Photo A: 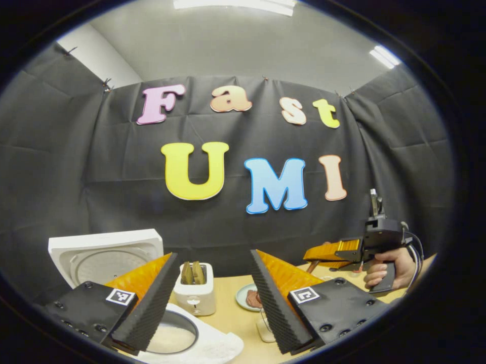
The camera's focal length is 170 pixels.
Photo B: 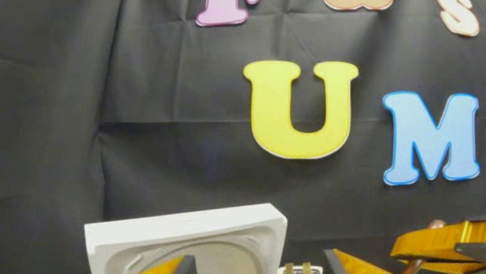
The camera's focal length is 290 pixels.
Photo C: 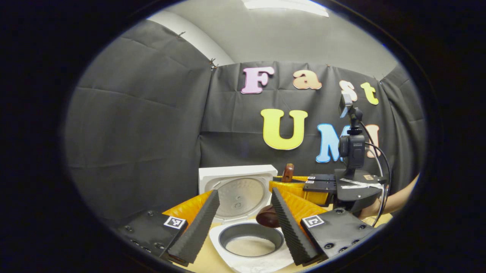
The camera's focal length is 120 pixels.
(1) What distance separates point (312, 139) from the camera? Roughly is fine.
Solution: approx. 81 centimeters
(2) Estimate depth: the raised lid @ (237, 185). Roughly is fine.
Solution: approx. 34 centimeters
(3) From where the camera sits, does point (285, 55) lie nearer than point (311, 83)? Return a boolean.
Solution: false
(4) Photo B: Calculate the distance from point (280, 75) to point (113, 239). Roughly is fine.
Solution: approx. 77 centimeters
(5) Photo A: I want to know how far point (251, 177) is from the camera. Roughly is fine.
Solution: approx. 87 centimeters
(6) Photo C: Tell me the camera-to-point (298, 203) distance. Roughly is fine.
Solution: approx. 10 centimeters
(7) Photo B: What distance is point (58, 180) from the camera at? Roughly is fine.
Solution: approx. 72 centimeters
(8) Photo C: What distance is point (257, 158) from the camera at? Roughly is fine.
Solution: approx. 89 centimeters
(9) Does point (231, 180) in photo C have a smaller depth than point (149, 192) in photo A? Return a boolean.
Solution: true
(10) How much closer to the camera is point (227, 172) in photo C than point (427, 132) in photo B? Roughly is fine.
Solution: 49 centimeters
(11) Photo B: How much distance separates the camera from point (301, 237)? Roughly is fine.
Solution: approx. 83 centimeters
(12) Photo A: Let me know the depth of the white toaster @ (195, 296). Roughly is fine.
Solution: approx. 38 centimeters
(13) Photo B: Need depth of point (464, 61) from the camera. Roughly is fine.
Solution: approx. 76 centimeters
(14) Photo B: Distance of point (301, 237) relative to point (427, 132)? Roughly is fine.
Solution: approx. 56 centimeters
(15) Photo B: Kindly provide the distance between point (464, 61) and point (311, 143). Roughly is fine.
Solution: approx. 66 centimeters
